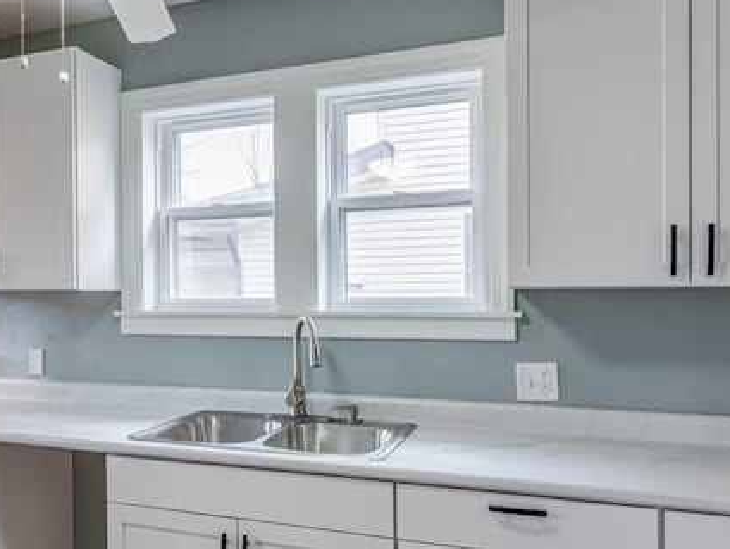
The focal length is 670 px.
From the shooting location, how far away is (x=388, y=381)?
2382 millimetres

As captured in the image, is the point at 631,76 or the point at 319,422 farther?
the point at 319,422

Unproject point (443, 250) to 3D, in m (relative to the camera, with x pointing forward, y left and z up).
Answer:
(2.40, -0.27, 0.08)

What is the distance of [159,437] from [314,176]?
106 centimetres

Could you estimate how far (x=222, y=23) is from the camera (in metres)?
2.58

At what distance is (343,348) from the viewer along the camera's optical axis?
243 cm

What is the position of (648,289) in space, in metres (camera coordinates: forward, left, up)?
(2.13, -0.86, -0.05)

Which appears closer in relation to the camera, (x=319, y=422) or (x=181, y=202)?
(x=319, y=422)

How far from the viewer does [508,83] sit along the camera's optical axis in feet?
6.40

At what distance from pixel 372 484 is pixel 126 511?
80cm

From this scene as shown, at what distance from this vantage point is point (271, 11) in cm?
252

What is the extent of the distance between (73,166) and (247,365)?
0.99m

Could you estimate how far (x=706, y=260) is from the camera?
1.79 meters

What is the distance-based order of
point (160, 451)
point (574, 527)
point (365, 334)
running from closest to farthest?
point (574, 527)
point (160, 451)
point (365, 334)

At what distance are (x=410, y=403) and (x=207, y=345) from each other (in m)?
0.83

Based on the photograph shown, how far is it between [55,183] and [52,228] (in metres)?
0.17

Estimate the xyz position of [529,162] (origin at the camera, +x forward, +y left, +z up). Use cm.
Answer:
(192, -45, 31)

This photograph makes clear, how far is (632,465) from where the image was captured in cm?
181

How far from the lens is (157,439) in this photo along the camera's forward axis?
2074 mm

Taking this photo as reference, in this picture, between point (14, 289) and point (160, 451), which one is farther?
point (14, 289)

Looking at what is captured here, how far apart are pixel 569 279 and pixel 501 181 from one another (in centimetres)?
49

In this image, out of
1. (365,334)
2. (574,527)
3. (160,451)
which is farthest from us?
(365,334)

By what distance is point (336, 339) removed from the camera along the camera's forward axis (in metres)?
2.44
